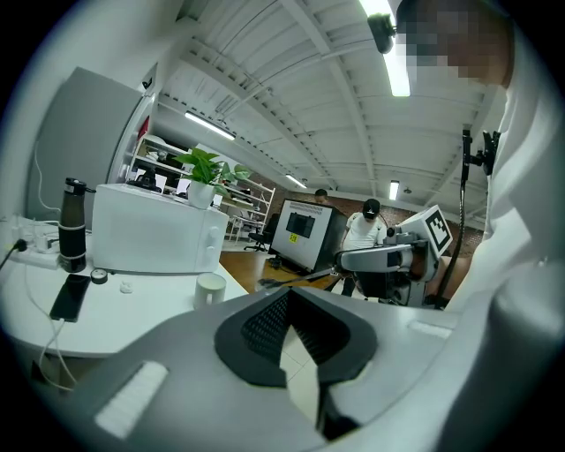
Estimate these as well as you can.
**Question:** Does the cup at (209, 288) or pixel (322, 228) sit farther from the camera?
A. the cup at (209, 288)
B. pixel (322, 228)
**Answer:** B

**Question:** How far does the camera sit from pixel (301, 150)?
A. 3.0 metres
B. 1.7 metres
C. 5.2 metres
D. 1.0 metres
**Answer:** A

**Question:** please estimate depth for pixel (392, 146)
A. 4.9 metres
B. 3.1 metres
C. 1.9 metres
**Answer:** C

